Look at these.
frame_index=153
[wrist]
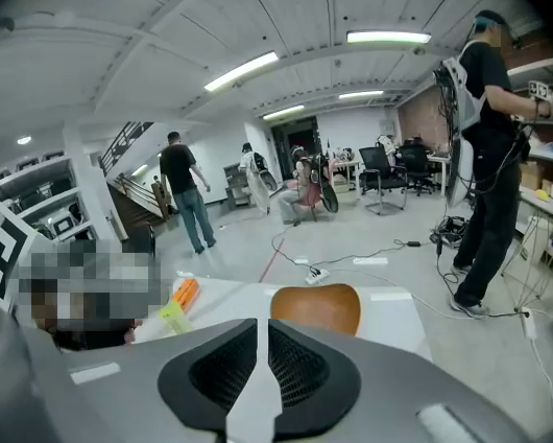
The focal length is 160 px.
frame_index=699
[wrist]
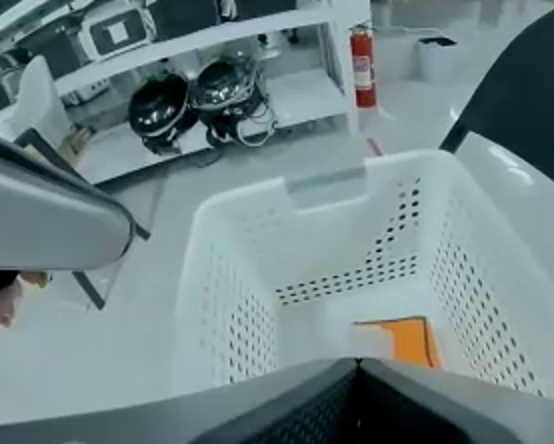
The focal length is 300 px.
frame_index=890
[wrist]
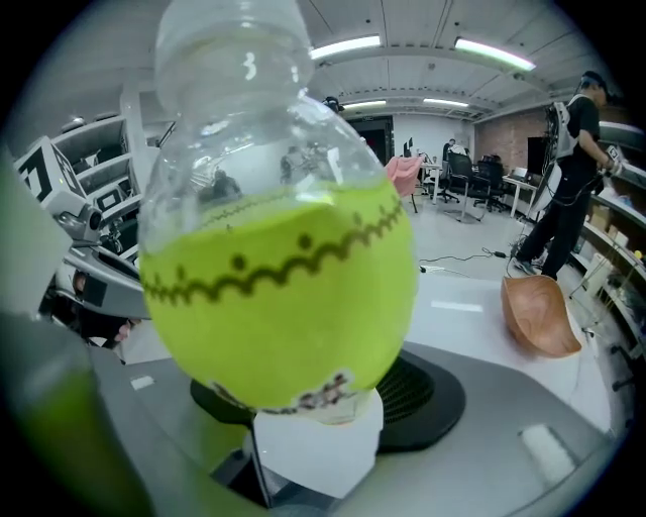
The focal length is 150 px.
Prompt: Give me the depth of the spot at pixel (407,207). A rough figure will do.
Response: About 8 feet.

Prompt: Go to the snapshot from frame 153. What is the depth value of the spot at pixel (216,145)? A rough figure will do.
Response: About 14 feet.

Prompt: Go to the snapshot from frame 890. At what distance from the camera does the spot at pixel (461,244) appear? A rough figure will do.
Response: About 4 feet.

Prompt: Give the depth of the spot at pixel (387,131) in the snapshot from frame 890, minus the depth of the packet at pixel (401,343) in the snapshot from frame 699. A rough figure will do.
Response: 13 feet.

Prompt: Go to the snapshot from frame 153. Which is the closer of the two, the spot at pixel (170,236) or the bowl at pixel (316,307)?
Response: The bowl at pixel (316,307).

